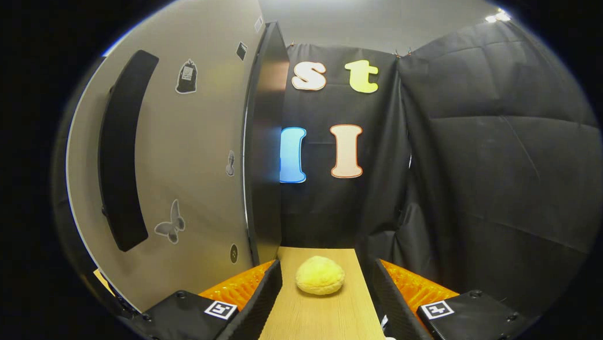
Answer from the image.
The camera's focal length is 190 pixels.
Q: How far away does the spot at pixel (208,143) sit from the point where this was shot, in m?
A: 0.254 m
Q: Give me the depth of the spot at pixel (255,94). Report lengths in m.
A: 0.368 m
Q: Let me know the depth of the spot at pixel (369,243). Report lengths in m.
A: 0.894 m
Q: What depth would a depth sensor at the camera report for the spot at pixel (361,237), in m?
A: 0.911 m
Q: How far is the spot at pixel (298,73) from the spot at pixel (255,94), in m?
A: 0.727 m
